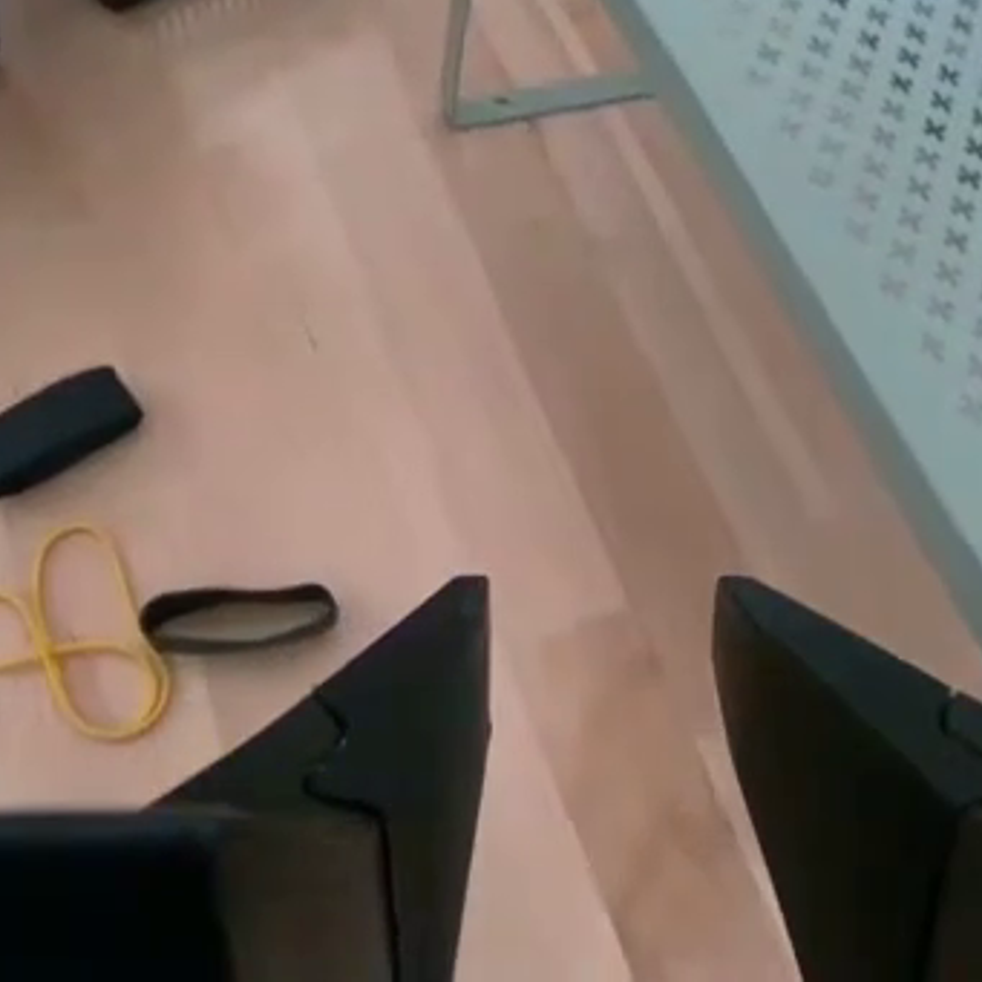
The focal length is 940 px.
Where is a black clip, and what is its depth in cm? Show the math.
Position in the image: (50, 433)
Endpoints: (29, 396), (68, 466)
Apparent size = sqrt((68 - 29)**2 + (466 - 396)**2) = 80 px
Real size ~ 2.6 cm
Distance = focal length * real size / apparent size = 940 * 2.6 / 80 = 30.6 cm
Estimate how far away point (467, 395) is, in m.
0.351
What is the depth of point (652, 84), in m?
0.235
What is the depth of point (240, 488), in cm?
32.0
